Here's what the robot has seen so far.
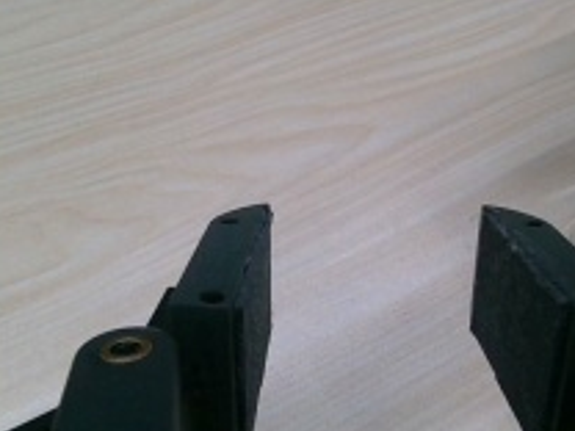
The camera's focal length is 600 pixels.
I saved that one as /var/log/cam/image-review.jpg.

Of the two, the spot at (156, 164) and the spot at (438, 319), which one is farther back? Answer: The spot at (156, 164).
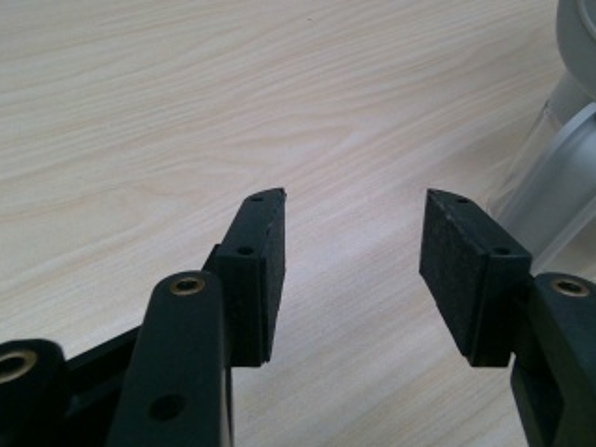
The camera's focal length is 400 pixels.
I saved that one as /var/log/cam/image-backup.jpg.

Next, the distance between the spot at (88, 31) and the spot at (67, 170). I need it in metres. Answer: Around 0.142 metres.
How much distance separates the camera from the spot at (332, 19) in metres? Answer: Somewhere near 0.317 metres.
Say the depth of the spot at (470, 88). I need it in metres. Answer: Estimated at 0.266 metres.
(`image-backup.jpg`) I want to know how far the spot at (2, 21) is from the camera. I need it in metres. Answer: The depth is 0.301 metres.
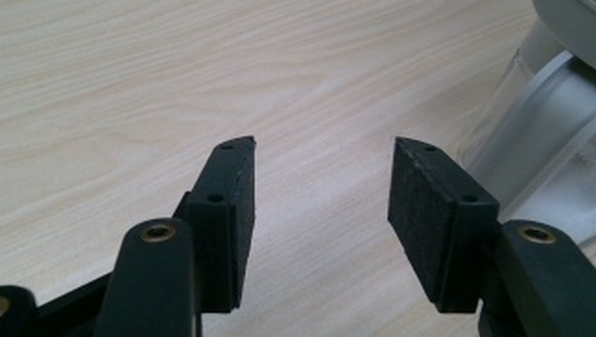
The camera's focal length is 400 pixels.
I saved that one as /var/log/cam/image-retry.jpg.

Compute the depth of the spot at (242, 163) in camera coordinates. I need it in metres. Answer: Roughly 0.096 metres from the viewpoint.
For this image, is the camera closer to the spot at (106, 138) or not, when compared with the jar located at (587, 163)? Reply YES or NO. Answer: NO
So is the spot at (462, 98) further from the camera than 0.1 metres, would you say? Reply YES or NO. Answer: YES
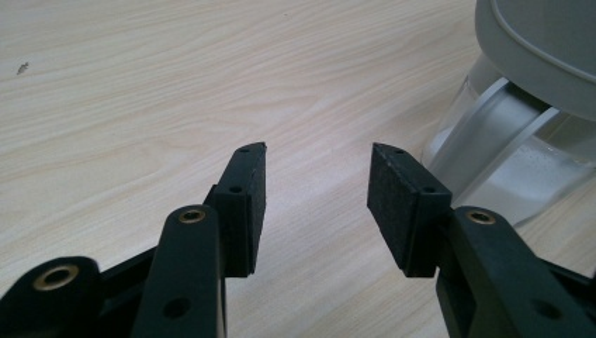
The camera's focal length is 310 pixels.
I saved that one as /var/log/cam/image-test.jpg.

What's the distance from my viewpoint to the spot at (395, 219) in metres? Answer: About 0.090 metres.
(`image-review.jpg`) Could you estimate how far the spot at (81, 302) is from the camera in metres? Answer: 0.189 metres, roughly.
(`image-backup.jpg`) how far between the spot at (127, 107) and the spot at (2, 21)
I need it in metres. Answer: Somewhere around 0.144 metres.
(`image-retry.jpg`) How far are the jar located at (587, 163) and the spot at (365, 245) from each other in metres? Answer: It comes to 0.087 metres.
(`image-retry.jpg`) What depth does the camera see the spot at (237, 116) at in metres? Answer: The depth is 0.214 metres.
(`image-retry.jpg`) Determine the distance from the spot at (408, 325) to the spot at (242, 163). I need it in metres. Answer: 0.103 metres
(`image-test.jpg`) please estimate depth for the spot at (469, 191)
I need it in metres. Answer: Approximately 0.134 metres.
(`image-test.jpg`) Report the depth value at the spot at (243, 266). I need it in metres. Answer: I'd estimate 0.084 metres.
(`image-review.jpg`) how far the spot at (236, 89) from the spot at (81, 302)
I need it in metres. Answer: Somewhere around 0.115 metres.
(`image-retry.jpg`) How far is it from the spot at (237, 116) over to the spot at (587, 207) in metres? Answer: approx 0.162 metres
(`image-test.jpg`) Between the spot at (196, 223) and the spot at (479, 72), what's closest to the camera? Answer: That's the spot at (196, 223).
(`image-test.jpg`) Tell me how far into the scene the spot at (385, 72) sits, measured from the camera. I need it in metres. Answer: The depth is 0.266 metres.
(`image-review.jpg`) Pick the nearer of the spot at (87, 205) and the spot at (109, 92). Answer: The spot at (87, 205) sits closer.
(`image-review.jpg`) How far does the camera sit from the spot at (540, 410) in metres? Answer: About 0.082 metres.
